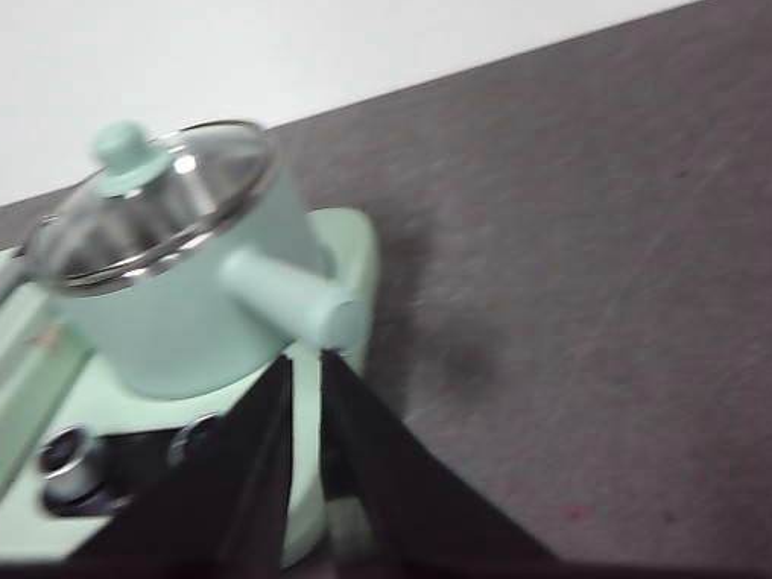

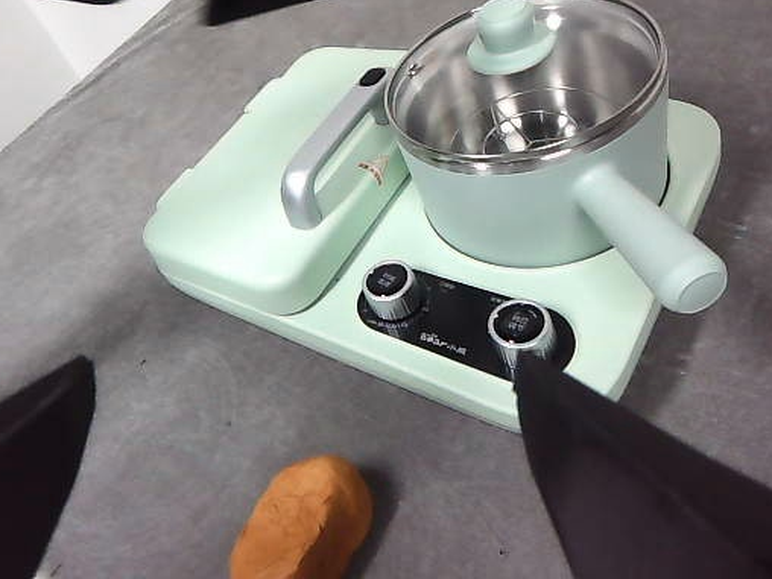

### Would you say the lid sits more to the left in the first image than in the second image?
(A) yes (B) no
A

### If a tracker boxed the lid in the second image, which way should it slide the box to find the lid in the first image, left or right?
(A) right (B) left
B

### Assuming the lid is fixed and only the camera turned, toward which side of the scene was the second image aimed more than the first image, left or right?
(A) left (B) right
A

